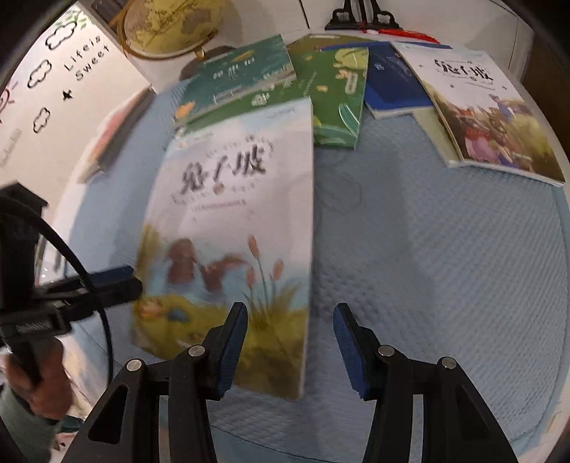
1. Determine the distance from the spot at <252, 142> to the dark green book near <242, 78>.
Estimated: 4.7 inches.
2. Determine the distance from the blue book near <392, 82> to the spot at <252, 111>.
Estimated: 5.6 inches.
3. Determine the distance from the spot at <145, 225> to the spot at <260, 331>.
Estimated: 6.3 inches.
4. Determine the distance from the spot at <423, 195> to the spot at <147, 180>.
Estimated: 10.8 inches.
